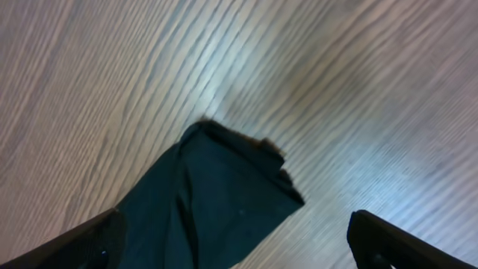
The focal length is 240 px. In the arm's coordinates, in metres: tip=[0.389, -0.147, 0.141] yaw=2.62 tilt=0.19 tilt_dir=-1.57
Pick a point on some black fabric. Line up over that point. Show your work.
Black fabric: at (214, 196)
Where the gripper would land: (252, 129)
Gap right in the picture ≈ -0.037 m
Gap up in the picture ≈ -0.071 m
Picture right, in the arm's axes = (cos(yaw), sin(yaw)) = (cos(2.62), sin(2.62)) = (-0.867, 0.498)
Picture up, in the arm's axes = (-sin(yaw), cos(yaw)) = (-0.498, -0.867)
Move = gap right × picture right + gap up × picture up = -0.037 × (-0.867, 0.498) + (-0.071) × (-0.498, -0.867) = (0.067, 0.043) m
Goal = tip + move = (0.389, -0.147) + (0.067, 0.043) = (0.456, -0.104) m
Distance to move = √(0.067² + 0.043²) = 0.080 m
Lined up already (within 0.02 m)? 0.080 ≥ 0.02, so no
